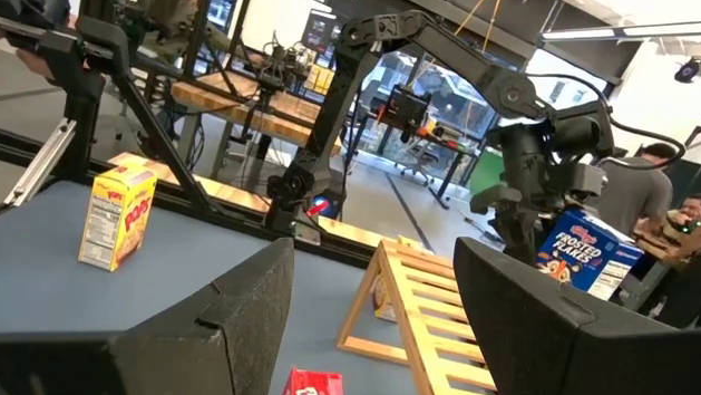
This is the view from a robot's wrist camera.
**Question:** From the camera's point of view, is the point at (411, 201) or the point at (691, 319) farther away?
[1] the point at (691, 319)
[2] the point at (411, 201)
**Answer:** 2

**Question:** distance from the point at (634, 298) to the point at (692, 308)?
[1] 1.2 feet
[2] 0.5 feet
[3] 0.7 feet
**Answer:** 1

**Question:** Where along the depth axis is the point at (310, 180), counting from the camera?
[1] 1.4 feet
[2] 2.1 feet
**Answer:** 2

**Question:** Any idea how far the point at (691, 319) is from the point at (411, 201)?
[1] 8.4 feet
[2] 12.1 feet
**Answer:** 1

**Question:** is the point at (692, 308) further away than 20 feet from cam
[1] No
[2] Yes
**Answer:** 1

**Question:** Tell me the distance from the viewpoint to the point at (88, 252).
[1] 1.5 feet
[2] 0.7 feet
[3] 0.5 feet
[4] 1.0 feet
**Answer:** 1

